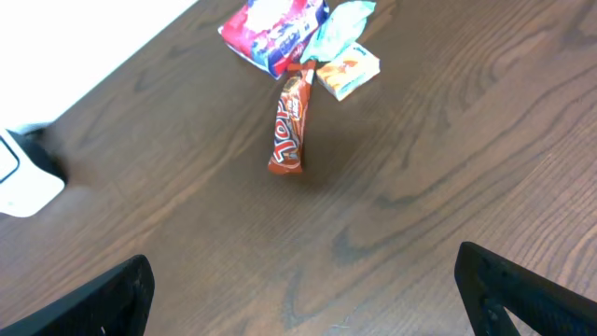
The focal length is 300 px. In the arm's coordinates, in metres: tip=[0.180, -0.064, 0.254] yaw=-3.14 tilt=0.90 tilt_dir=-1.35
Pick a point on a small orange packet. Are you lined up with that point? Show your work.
Small orange packet: pixel (293, 103)
Spot straight below the gripper: (361, 300)
Error right in the picture ≈ -0.071 m
Error up in the picture ≈ 0.249 m
Picture right, in the arm's axes = (cos(yaw), sin(yaw)) = (cos(-3.14), sin(-3.14)) = (-1.000, -0.002)
Picture up, in the arm's axes = (-sin(yaw), cos(yaw)) = (0.002, -1.000)
Move = error right · picture right + error up · picture up = -0.071 · (-1.000, -0.002) + 0.249 · (0.002, -1.000) = (0.071, -0.249) m
Goal = tip + move = (0.180, -0.064) + (0.071, -0.249) = (0.251, -0.313) m
Length of the move = √(0.071² + (-0.249)²) = 0.259 m
Lined up (within 0.02 m)? 0.259 ≥ 0.02, so no
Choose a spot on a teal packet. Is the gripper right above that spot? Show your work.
Teal packet: pixel (340, 29)
Spot straight below the gripper: (361, 300)
Error right in the picture ≈ 0.005 m, after correcting for the viewing angle (in raw pixels, the point is left of the landing spot)
Error up in the picture ≈ 0.342 m
Picture right, in the arm's axes = (cos(yaw), sin(yaw)) = (cos(-3.14), sin(-3.14)) = (-1.000, -0.002)
Picture up, in the arm's axes = (-sin(yaw), cos(yaw)) = (0.002, -1.000)
Move = error right · picture right + error up · picture up = 0.005 · (-1.000, -0.002) + 0.342 · (0.002, -1.000) = (-0.004, -0.342) m
Goal = tip + move = (0.180, -0.064) + (-0.004, -0.342) = (0.176, -0.406) m
Length of the move = √((-0.004)² + (-0.342)²) = 0.342 m
Lined up (within 0.02 m)? 0.342 ≥ 0.02, so no
